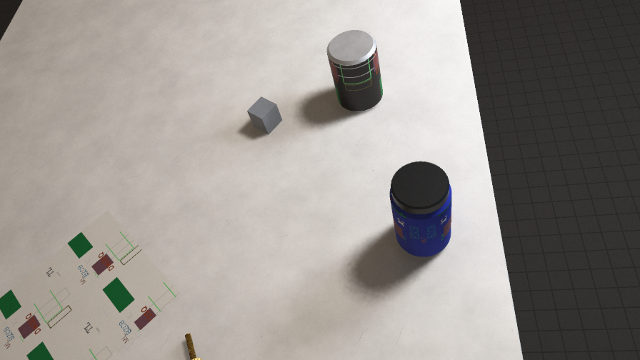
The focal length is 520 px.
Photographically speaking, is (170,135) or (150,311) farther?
(170,135)

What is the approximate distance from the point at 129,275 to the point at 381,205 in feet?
1.23

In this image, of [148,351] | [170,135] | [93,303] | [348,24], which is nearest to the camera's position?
[148,351]

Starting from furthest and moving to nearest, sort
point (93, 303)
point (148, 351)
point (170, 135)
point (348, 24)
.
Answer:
point (348, 24) > point (170, 135) > point (93, 303) > point (148, 351)

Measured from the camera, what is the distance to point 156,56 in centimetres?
102.1

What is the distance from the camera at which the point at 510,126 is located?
160.0cm

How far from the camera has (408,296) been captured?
654 millimetres

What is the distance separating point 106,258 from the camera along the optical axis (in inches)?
30.52

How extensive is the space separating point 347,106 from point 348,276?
0.29 m

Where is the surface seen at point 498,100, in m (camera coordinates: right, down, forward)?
(0.569, -0.253, 1.663)

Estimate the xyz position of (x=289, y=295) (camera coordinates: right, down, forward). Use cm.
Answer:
(-4.0, 15.1, 68.6)

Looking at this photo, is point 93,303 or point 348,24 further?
point 348,24

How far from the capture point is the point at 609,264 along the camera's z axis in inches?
51.52

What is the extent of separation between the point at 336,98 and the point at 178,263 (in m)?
0.36

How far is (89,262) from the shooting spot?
2.550 ft

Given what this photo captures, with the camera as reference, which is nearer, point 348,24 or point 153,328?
point 153,328

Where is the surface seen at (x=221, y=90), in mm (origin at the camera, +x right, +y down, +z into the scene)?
(-175, -159, 931)

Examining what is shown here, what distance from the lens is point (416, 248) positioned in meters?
0.66

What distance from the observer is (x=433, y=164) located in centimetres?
60.9

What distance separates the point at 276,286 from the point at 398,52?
17.92 inches

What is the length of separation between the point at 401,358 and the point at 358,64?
0.40m

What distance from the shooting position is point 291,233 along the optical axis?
739mm

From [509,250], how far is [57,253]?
42.29 inches
